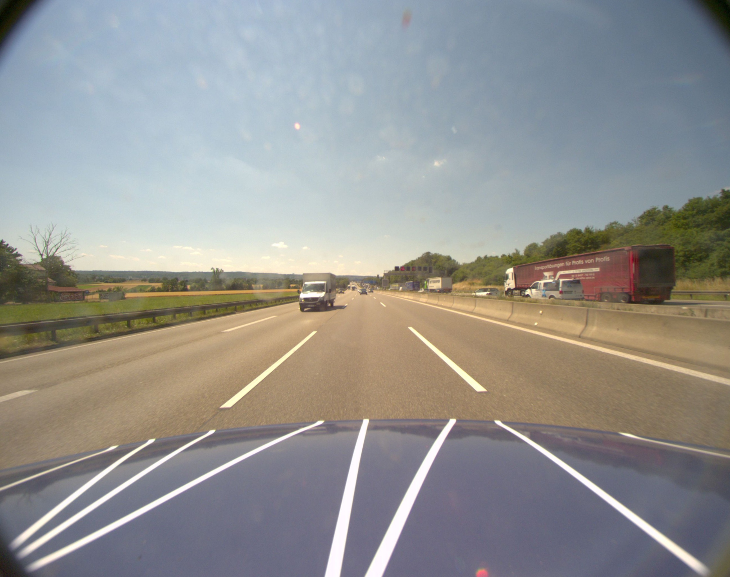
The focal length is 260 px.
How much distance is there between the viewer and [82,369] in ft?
19.9

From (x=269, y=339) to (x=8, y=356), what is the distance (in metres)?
6.85

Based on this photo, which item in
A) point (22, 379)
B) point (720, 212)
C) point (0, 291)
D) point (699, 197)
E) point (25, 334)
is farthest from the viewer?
point (0, 291)

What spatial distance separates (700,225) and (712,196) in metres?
3.51

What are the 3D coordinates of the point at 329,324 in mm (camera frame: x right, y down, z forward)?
(-1749, 1579, 12146)

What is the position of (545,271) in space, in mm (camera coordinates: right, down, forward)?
(18328, -2051, 26226)

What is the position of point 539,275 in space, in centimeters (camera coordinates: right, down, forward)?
(1841, -172, 2732)

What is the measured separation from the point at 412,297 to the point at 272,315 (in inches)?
776

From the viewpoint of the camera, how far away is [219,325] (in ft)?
43.5

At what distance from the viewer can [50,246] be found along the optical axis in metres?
49.6

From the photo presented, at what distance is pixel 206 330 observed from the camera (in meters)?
11.7

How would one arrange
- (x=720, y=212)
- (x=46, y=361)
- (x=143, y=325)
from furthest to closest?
(x=720, y=212)
(x=143, y=325)
(x=46, y=361)

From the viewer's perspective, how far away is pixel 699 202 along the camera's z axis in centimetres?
3175

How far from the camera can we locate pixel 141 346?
8504 mm

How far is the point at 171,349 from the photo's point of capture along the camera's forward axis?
25.7ft

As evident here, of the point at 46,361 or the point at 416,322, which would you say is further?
the point at 416,322

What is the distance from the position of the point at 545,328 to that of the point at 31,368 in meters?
14.2

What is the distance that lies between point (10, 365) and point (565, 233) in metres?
77.3

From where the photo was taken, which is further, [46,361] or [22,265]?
[22,265]

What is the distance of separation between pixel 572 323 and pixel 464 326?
3645 mm

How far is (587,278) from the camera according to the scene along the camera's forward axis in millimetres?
21211

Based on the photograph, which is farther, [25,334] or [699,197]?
[699,197]

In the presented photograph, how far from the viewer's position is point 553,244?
58.0 meters
